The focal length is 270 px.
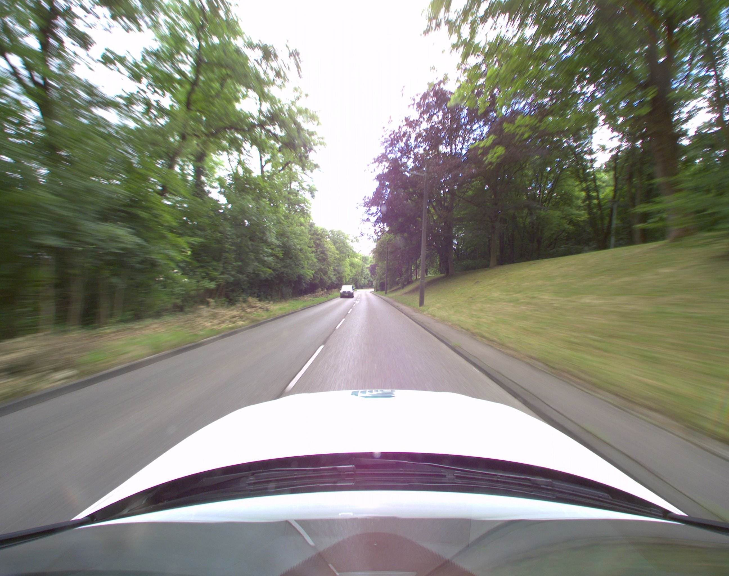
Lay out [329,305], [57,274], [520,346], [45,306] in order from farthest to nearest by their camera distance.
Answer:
[329,305] → [45,306] → [57,274] → [520,346]

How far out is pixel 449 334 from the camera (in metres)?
8.17

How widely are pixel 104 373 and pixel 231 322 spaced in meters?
5.57

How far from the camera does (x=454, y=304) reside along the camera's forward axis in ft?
51.0

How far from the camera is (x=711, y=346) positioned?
4030 mm

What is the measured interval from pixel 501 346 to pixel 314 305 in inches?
705

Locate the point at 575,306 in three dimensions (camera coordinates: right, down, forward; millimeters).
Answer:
(6010, 585, 7972)

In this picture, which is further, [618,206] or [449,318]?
[618,206]

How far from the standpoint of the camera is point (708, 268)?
22.1ft

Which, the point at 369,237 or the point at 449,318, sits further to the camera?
the point at 369,237

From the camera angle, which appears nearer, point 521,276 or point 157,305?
point 157,305

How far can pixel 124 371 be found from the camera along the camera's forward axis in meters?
5.01

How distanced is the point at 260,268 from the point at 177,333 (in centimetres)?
1417

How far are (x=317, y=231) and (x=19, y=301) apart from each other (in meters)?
32.3

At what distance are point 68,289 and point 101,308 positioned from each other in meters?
1.46

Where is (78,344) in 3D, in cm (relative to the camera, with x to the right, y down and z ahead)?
(-524, 103, 491)

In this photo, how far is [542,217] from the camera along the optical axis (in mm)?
30050

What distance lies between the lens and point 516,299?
11.3 meters

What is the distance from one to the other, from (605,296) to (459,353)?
5.34 metres

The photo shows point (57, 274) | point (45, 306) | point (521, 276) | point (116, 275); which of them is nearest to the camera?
point (57, 274)

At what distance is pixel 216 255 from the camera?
15499mm

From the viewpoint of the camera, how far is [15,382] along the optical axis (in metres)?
3.69

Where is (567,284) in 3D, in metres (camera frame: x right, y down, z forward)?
(7.93, -0.09, 10.92)
